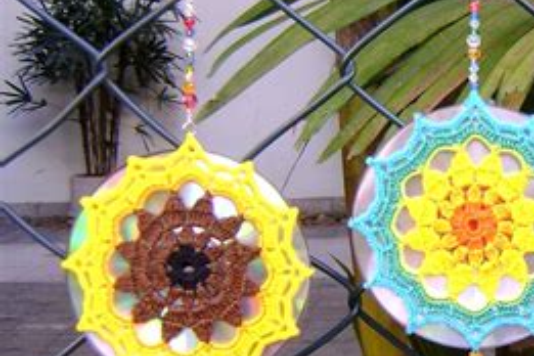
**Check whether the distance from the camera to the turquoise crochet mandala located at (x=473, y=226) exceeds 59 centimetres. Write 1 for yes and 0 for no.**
1

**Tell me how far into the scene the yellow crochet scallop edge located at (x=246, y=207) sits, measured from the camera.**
~98.1 centimetres.

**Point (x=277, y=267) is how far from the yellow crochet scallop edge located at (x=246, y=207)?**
~3.2 centimetres.

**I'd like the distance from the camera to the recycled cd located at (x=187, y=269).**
~98.5 centimetres.

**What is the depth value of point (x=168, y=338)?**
~98.8 centimetres.

